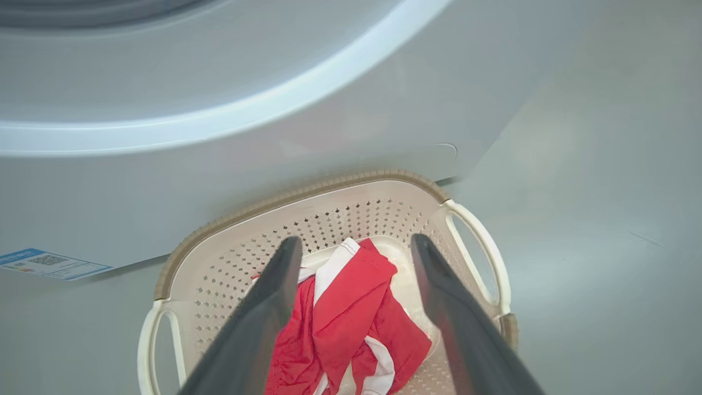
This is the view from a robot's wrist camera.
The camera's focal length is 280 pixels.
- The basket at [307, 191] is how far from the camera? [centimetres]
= 27.5
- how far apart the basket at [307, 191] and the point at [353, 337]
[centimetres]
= 16.7
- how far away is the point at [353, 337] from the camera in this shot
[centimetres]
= 30.4
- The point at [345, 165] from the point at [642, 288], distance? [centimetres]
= 43.8
